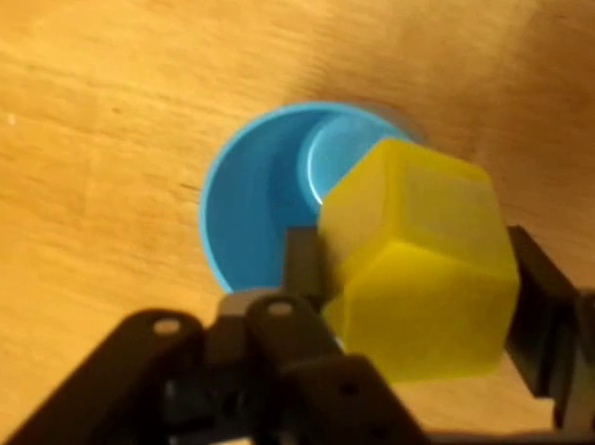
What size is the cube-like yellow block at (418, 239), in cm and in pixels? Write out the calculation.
True span ≈ 5.3 cm
Edges: (413, 143), (426, 378)
Span in the image = √((426 - 413)² + (378 - 143)²) = 235 px
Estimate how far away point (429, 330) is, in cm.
14.5
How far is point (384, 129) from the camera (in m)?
0.283
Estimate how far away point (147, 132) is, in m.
0.315
